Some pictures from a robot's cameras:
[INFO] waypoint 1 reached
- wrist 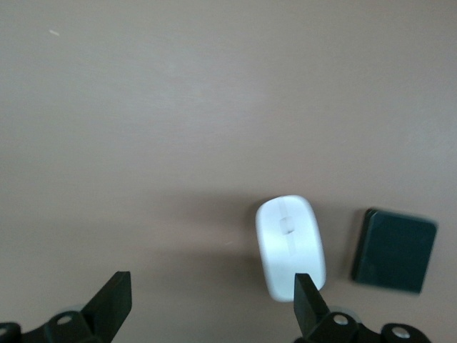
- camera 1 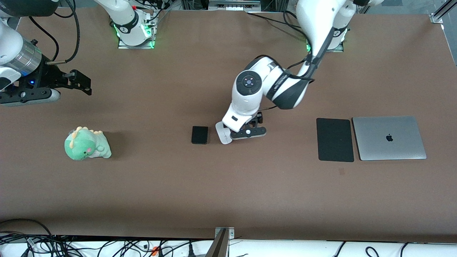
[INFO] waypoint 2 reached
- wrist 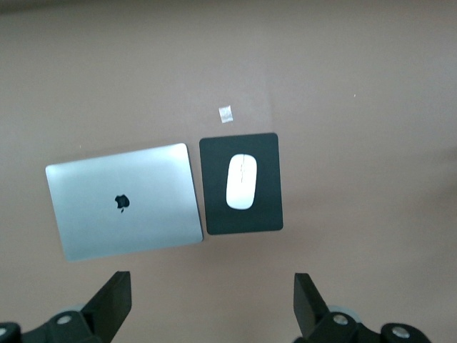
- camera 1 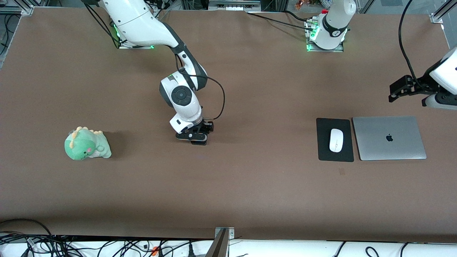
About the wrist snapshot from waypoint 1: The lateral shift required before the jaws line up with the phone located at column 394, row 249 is 183 millimeters right.
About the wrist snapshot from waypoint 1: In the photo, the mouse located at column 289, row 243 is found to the right of the gripper.
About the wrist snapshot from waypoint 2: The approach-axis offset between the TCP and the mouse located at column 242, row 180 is 415 millimeters.
